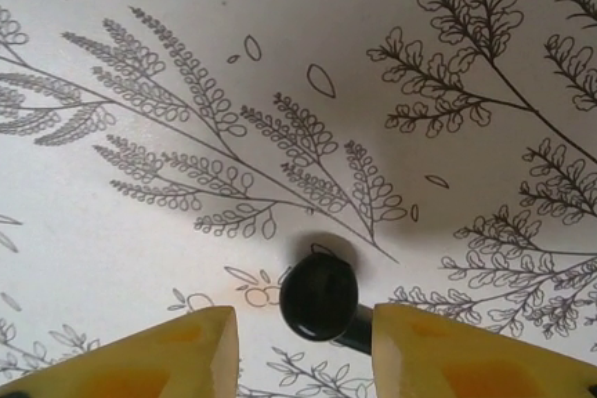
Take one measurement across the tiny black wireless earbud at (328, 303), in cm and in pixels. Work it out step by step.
Physical span ≈ 1.6 cm
Opposite edges: (320, 339), (340, 259)
Span in the image = sqrt((340 - 320)^2 + (339 - 259)^2) = 82 px
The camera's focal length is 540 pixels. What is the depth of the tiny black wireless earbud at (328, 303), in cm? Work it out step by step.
Distance from the camera = focal length * physical span / span in the image = 540 * 1.6 / 82 = 10.5 cm
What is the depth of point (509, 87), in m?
0.093
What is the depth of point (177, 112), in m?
0.099
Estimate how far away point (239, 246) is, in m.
0.111
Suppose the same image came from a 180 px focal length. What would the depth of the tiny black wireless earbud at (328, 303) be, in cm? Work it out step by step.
Distance from the camera = focal length * physical span / span in the image = 180 * 1.6 / 82 = 3.5 cm
